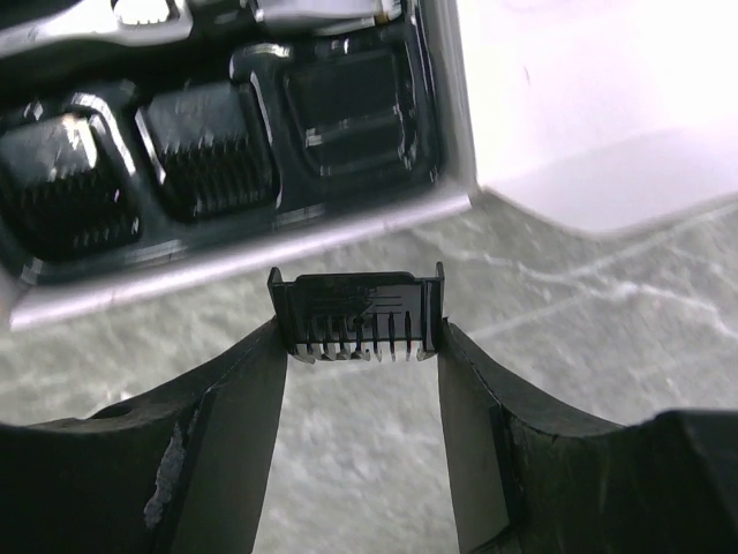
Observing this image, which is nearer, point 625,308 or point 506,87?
point 506,87

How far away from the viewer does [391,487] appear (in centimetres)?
35.1

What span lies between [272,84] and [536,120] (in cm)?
10.8

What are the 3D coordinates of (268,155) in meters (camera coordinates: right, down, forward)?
(-0.045, -0.049, 0.187)

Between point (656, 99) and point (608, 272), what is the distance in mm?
126

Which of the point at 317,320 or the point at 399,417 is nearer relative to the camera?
the point at 317,320

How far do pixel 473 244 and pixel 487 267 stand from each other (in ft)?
0.06

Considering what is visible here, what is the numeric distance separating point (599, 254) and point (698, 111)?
103mm

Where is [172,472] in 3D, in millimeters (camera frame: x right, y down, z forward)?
(-31, 30, 68)

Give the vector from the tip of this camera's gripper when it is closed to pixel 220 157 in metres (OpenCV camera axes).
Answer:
(-0.059, -0.067, 0.037)

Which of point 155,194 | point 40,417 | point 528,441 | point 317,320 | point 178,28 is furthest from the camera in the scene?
point 40,417

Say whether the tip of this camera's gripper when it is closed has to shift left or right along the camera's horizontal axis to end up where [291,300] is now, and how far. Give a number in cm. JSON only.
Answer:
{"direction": "left", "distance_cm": 2.0}

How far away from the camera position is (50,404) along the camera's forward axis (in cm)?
27.9

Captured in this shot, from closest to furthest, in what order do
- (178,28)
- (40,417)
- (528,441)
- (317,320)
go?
1. (528,441)
2. (317,320)
3. (178,28)
4. (40,417)

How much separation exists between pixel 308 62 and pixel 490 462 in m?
0.16

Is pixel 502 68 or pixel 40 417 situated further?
pixel 40 417

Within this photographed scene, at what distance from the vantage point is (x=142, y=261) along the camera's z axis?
193mm

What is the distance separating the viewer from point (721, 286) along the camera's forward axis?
31.4cm

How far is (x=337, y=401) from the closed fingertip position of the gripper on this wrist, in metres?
0.17

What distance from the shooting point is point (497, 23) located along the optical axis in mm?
170

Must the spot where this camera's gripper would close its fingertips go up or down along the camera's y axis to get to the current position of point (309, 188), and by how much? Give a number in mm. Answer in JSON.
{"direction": "up", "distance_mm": 55}

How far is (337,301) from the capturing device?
0.13 metres

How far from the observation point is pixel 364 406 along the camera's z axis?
12.34 inches

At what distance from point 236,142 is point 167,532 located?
0.15 m

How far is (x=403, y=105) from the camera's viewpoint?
19.0cm

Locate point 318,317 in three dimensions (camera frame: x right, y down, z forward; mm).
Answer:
(-17, 13, 135)

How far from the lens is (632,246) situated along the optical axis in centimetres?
29.0
